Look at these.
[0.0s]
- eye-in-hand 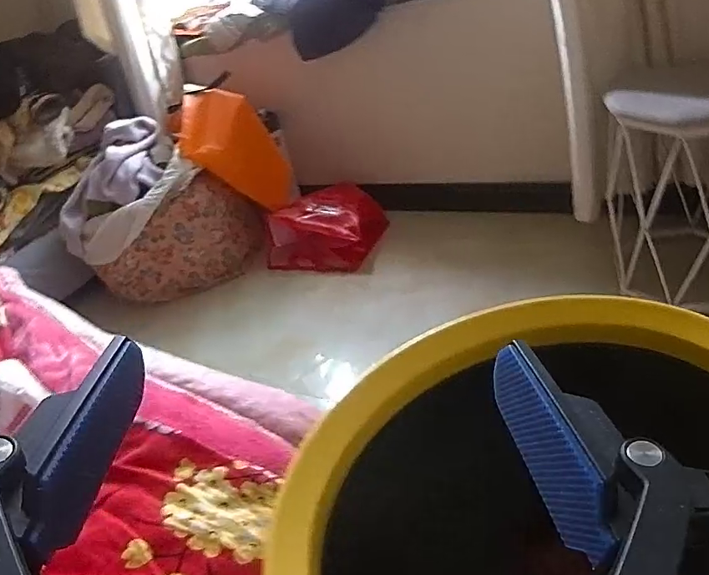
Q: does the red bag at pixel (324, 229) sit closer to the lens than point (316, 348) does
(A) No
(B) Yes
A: A
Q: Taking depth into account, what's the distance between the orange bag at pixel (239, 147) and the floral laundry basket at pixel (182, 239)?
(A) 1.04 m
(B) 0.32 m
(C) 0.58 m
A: B
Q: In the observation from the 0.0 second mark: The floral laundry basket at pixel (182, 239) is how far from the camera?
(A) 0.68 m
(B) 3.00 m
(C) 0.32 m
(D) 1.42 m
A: D
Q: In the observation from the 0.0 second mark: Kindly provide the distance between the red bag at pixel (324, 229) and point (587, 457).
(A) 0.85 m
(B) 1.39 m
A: B
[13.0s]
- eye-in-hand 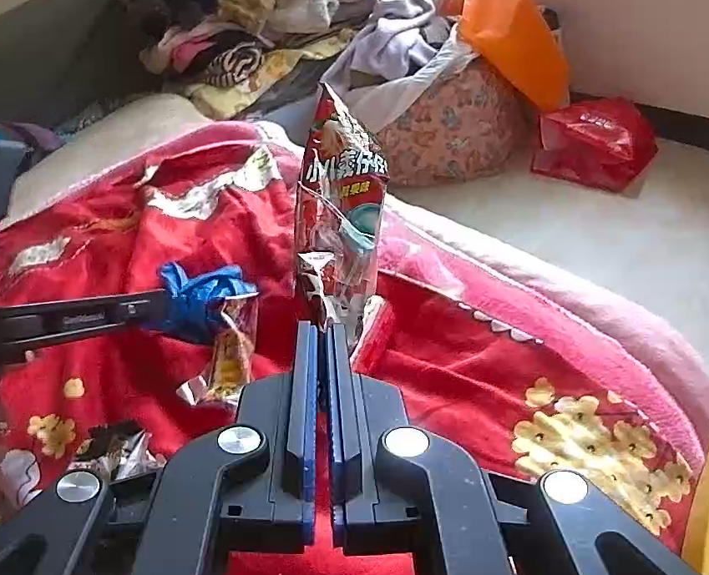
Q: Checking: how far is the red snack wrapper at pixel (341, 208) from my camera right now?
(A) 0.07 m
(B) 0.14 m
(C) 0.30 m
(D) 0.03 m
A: B
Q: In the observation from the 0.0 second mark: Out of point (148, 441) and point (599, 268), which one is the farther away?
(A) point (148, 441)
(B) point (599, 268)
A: B
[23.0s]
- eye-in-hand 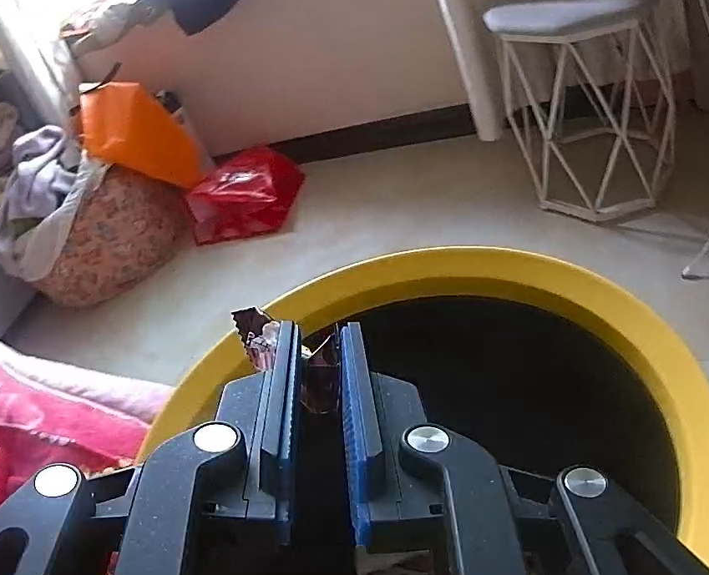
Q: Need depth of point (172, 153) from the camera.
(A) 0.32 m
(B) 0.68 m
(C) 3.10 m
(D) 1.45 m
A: D
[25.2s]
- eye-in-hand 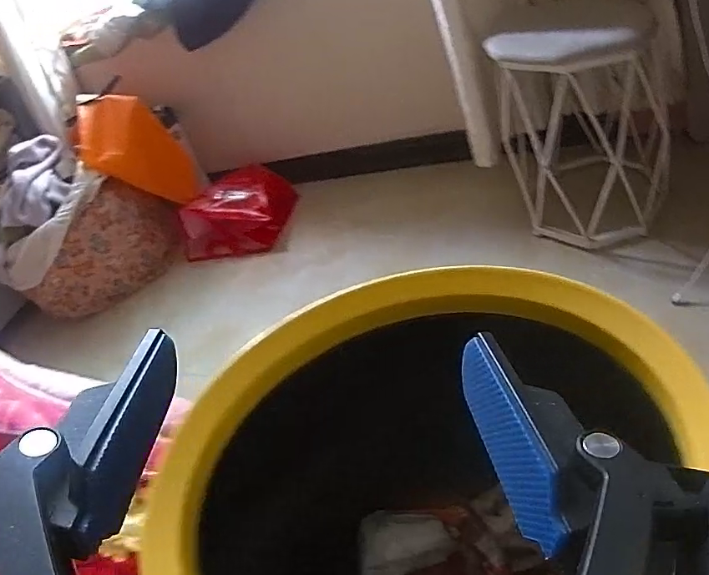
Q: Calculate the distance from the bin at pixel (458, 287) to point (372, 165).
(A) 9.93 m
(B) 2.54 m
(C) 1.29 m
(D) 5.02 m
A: C
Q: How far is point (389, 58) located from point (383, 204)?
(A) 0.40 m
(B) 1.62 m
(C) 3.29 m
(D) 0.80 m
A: A
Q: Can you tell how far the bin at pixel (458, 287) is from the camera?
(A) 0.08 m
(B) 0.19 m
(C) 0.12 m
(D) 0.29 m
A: D
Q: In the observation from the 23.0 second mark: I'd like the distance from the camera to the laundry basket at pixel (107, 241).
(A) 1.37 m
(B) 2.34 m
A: A
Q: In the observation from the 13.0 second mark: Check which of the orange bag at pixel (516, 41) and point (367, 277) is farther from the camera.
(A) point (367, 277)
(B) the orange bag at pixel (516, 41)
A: B
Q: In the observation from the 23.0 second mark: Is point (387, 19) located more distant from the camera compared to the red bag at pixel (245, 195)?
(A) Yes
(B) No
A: B
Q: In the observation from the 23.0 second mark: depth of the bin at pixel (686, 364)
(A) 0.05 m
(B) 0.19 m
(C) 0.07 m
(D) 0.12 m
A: B
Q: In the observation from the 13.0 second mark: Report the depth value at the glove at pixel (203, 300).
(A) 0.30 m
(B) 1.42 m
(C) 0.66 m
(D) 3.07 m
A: A
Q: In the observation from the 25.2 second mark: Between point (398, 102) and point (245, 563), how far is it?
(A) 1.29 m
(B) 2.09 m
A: A
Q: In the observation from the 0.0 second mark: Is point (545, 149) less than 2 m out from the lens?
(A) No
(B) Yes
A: B
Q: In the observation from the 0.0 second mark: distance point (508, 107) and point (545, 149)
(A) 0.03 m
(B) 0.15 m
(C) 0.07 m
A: B
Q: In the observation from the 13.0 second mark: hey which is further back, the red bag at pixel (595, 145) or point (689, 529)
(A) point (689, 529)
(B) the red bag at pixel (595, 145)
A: B
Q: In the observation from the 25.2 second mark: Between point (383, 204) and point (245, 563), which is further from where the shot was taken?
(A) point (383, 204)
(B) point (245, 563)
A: A
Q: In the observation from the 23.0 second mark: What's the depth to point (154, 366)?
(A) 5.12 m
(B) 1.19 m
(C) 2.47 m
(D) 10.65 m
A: B
